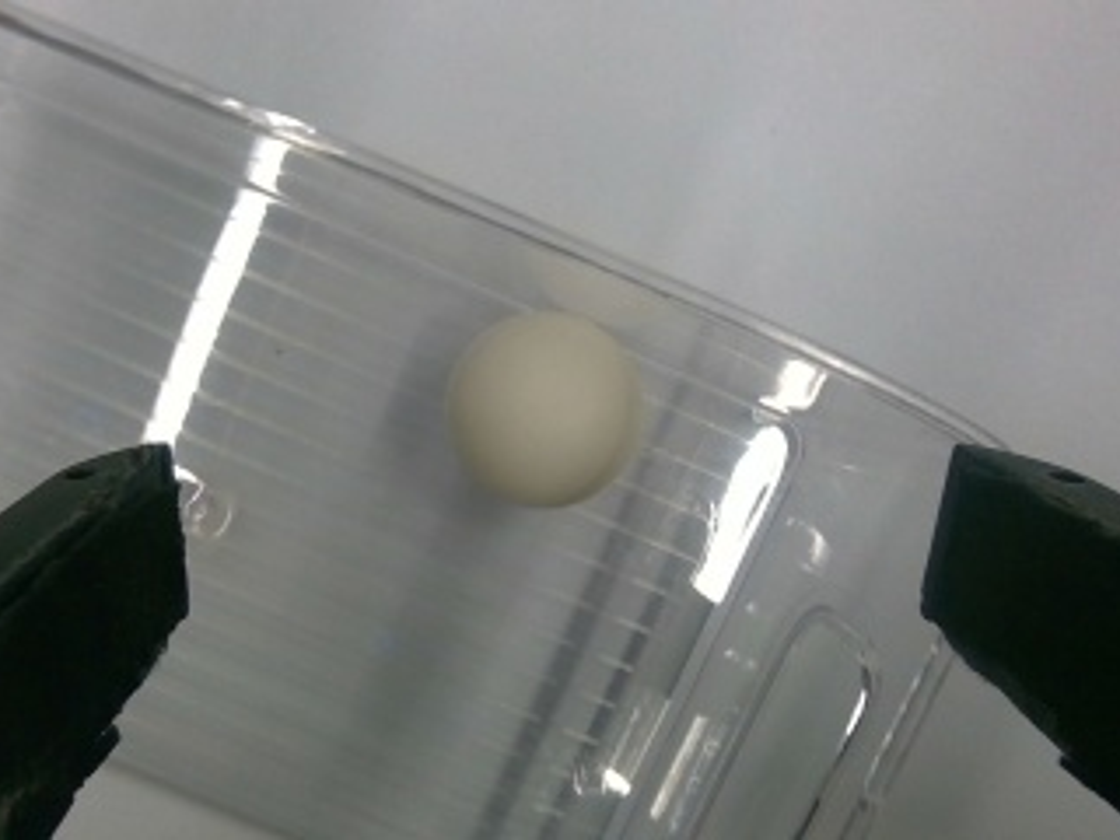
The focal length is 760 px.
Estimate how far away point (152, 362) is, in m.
0.186
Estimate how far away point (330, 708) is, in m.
0.197
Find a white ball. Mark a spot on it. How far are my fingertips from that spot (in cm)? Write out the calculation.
Where the fingertips would meet: pixel (551, 470), depth: about 11.4 cm
White ball: pixel (544, 407), depth: about 14.3 cm
Ahead = object depth - fingertip depth = 14.3 - 11.4 = 2.9 cm
Right of the fingertips: about 0.1 cm
Down from the fingertips: about -1.0 cm
Straight-line distance = sqrt(ahead^2 + right^2 + down^2) = sqrt(2.9^2 + 0.1^2 + (-1.0)^2) = 3.1 cm
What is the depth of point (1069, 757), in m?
0.074
